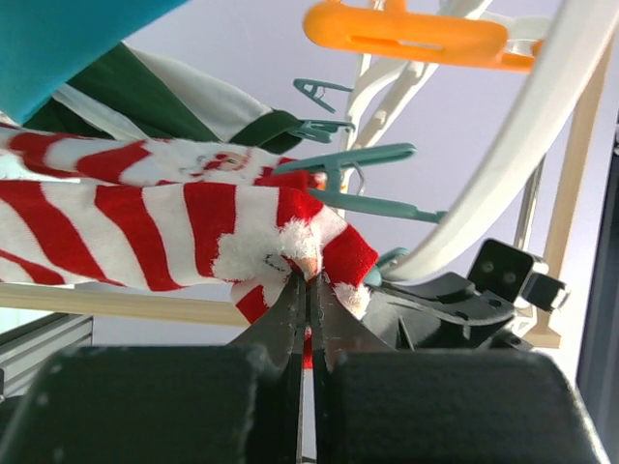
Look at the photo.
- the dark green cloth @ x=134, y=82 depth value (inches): 14.9
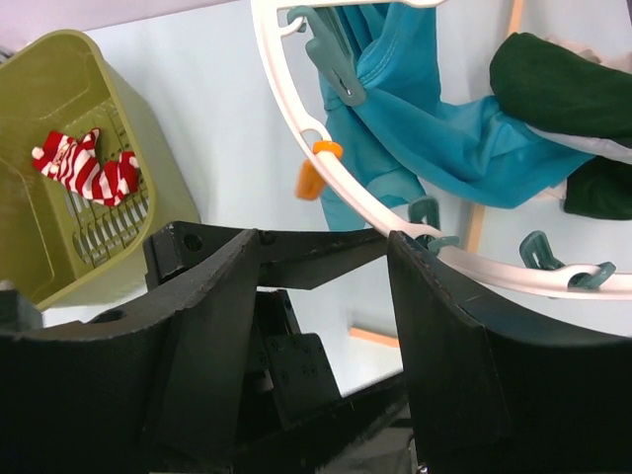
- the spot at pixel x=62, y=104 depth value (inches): 29.4
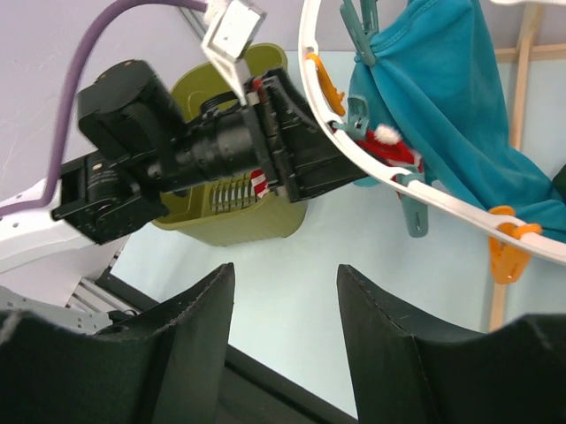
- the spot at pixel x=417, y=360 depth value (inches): 2.5
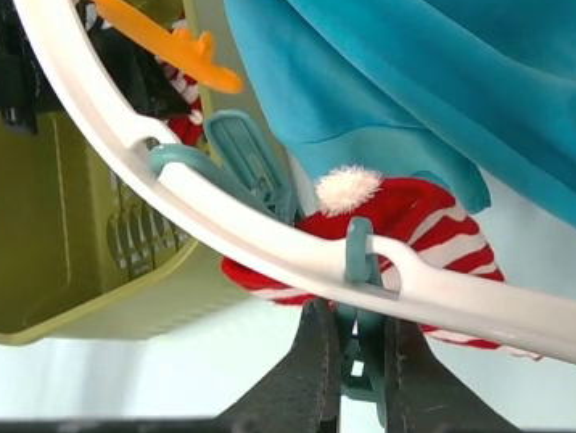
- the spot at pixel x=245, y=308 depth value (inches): 24.2
